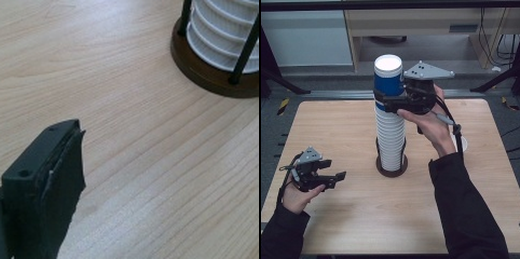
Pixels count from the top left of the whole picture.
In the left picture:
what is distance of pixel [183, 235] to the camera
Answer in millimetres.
Estimated at 182 millimetres.
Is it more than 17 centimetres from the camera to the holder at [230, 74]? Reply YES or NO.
YES
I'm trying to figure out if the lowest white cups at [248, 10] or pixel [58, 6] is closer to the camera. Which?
The lowest white cups at [248, 10] is nearer the lens.
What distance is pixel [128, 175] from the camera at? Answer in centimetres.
Estimated at 20.1 centimetres.
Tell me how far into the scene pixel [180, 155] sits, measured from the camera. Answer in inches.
About 8.3 inches.
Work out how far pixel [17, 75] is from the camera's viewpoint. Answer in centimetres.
It's roughly 24.2 centimetres from the lens.
